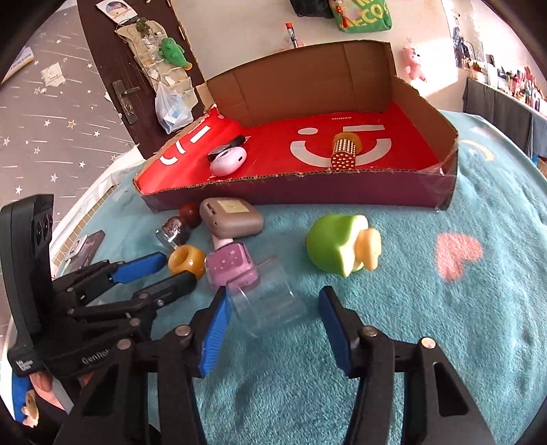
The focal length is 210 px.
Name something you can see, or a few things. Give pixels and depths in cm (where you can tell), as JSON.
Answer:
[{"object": "green toy", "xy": [338, 245], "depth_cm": 11.5}, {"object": "grey case", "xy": [230, 217], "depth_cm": 16.3}, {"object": "yellow ring", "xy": [187, 261]}, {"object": "pink nail polish bottle", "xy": [232, 267], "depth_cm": 14.2}, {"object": "dark door", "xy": [116, 68]}, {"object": "gold studded roller", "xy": [343, 150], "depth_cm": 18.8}]

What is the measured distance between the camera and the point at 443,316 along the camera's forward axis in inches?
3.50

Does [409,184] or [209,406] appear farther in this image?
[409,184]

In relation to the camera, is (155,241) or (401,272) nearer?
(401,272)

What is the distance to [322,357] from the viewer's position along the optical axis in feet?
0.334

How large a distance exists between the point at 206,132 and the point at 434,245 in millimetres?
399

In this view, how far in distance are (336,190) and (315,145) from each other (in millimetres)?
129

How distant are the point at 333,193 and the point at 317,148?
0.117 metres

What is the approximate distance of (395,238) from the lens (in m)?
0.137

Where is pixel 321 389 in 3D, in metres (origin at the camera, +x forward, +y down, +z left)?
(0.089, 0.081, -0.026)

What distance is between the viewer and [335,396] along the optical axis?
84 millimetres

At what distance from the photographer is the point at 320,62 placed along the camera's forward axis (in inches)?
10.04

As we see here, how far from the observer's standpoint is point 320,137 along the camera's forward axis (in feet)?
0.897

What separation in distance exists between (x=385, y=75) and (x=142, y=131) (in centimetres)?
103.5

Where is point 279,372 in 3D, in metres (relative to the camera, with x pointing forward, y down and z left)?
(0.103, 0.077, -0.003)

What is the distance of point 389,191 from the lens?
0.141 meters

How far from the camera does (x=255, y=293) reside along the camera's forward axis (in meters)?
0.131

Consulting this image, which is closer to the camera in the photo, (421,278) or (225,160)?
(421,278)
